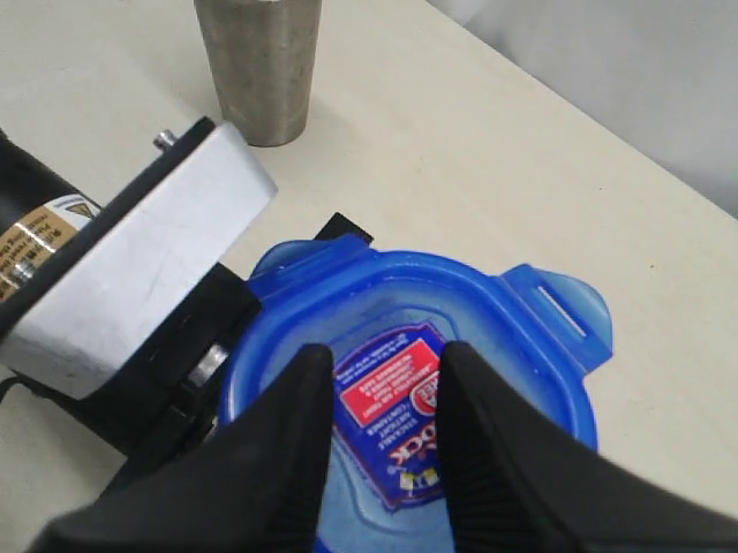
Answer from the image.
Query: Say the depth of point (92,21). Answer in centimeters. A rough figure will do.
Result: 47 centimeters.
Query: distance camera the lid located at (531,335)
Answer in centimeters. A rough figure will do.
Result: 14 centimeters.
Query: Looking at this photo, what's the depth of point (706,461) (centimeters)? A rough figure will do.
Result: 32 centimeters.
